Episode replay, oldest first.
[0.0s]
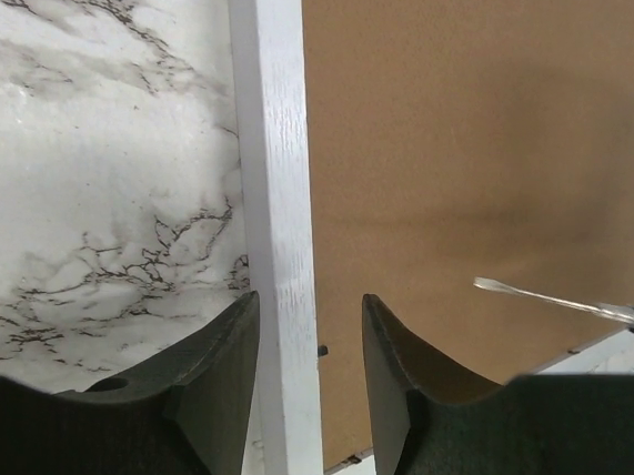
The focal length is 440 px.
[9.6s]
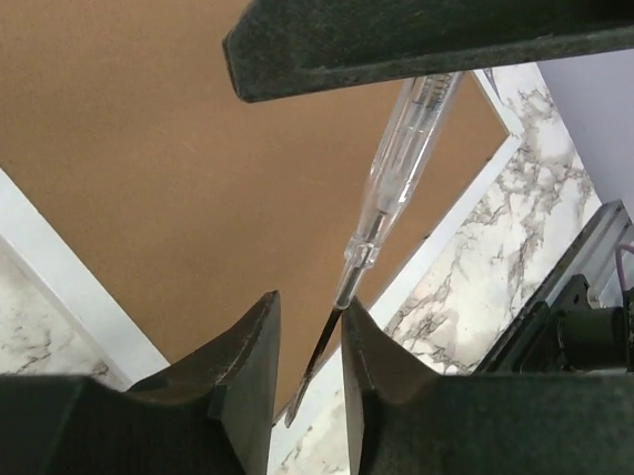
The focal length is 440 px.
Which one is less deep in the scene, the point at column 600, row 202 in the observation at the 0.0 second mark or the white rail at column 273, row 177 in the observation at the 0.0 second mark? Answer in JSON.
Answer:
{"estimate": "white rail at column 273, row 177 in the observation at the 0.0 second mark"}
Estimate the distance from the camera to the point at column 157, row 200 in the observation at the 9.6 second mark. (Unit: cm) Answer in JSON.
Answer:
{"estimate_cm": 23.6}
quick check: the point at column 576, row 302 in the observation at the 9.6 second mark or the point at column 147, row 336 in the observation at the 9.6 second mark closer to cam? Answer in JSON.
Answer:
{"estimate": "point at column 147, row 336 in the observation at the 9.6 second mark"}
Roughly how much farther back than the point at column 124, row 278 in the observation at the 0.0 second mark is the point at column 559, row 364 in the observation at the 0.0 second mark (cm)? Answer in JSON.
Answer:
{"estimate_cm": 12.6}
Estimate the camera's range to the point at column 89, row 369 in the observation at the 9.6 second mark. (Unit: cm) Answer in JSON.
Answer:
{"estimate_cm": 21.6}
